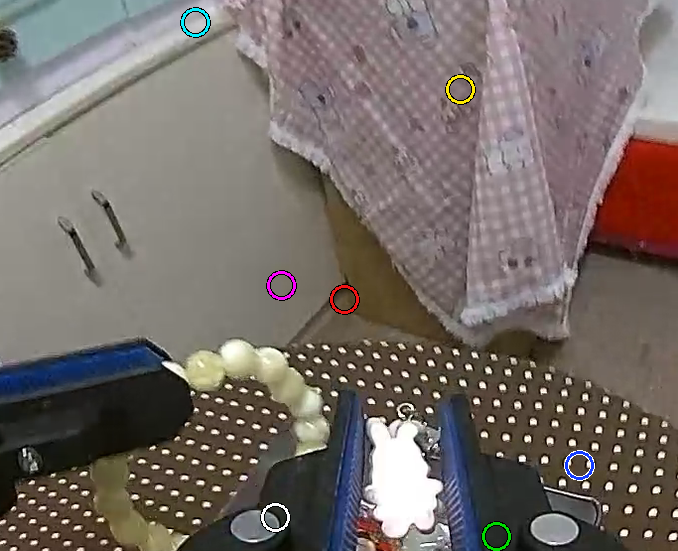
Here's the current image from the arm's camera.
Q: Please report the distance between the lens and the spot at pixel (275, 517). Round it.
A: 8 cm
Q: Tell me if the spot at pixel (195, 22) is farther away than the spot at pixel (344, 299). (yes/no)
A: No
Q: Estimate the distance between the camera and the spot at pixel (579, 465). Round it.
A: 28 cm
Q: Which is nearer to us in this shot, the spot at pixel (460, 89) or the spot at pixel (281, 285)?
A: The spot at pixel (460, 89)
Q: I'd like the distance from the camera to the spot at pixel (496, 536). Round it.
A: 8 cm
